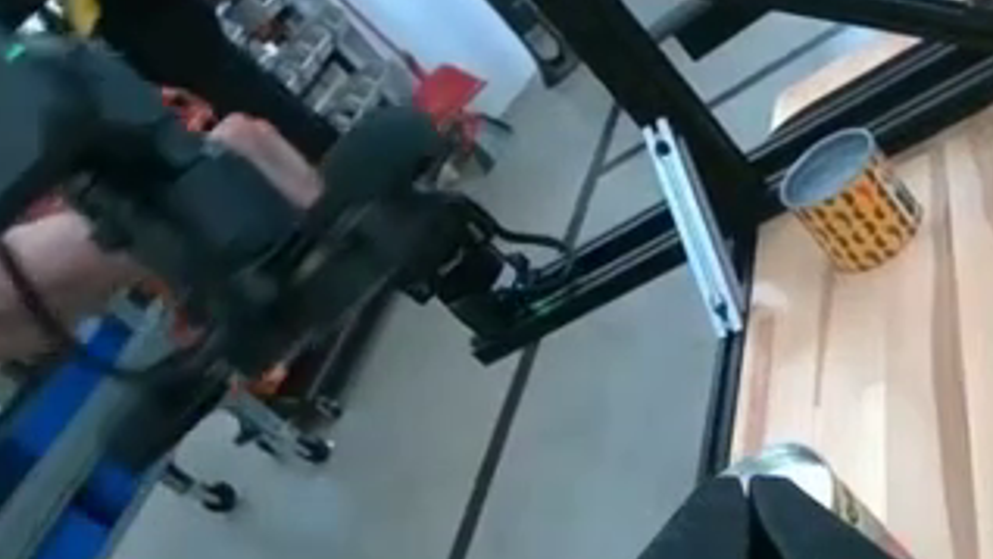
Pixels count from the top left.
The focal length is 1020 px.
In the real world, how long is the yellow patterned can at (841, 192)? Give it in millimetres.
81 mm

I'm about to grab the yellow patterned can at (841, 192). How wide is it? Give it in millimetres.
56 mm

camera to the yellow patterned can at (841, 192) distance pls
Give it in millimetres.
572 mm

